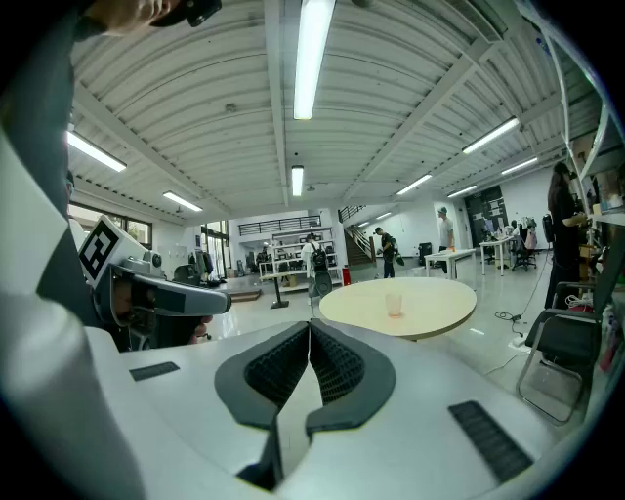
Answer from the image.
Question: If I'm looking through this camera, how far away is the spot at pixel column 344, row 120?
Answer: 1768 mm

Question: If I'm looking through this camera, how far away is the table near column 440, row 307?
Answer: 575 mm

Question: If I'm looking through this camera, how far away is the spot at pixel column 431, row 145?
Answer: 2185 mm

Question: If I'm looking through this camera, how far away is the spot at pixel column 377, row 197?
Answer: 4964 mm

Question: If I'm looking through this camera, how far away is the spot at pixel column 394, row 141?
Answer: 2061 mm

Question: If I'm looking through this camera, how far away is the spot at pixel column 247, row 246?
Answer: 5272 mm

